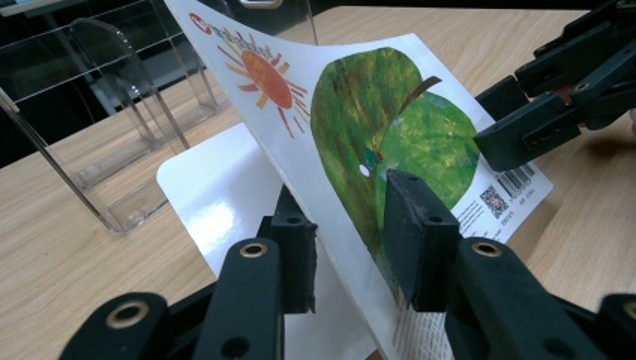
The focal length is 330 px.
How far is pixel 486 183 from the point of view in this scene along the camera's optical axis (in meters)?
0.171

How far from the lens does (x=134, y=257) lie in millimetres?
231

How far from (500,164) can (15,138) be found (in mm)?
1545

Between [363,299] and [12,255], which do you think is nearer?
[363,299]

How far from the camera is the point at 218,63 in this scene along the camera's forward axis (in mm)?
92

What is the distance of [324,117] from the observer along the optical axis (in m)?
0.126

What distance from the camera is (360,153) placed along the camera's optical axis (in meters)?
0.132

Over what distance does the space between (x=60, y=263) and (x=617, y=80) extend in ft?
1.159

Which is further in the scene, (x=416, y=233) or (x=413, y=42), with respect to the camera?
(x=413, y=42)

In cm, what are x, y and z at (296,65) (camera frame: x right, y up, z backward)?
(-0.9, 4.6, -13.0)

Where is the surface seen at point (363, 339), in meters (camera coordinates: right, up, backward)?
(0.022, -0.077, -0.157)

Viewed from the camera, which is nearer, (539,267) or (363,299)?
(363,299)

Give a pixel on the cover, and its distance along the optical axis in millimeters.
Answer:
[353,135], 135 millimeters

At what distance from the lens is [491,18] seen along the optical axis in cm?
43.7

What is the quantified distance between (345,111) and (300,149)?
1.97 inches

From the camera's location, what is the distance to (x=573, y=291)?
0.155 metres

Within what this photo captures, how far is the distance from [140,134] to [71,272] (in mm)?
165

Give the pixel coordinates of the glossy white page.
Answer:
[218,195]

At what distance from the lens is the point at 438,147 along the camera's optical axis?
16.7cm
